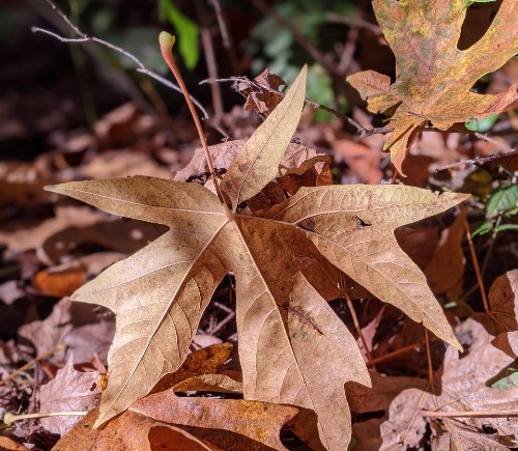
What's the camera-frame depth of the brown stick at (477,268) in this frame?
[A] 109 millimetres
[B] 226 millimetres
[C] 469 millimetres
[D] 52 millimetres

C

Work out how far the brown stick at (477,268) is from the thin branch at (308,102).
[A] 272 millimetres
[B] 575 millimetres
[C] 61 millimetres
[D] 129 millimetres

D

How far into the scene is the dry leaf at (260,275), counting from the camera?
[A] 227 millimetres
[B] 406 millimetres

B

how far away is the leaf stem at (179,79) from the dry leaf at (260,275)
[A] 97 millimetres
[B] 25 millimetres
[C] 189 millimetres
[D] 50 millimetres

A

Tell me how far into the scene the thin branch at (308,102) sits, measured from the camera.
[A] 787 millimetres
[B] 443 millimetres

B

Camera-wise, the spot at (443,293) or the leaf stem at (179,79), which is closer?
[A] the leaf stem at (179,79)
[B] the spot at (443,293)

A

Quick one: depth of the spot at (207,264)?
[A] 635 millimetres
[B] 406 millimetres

B

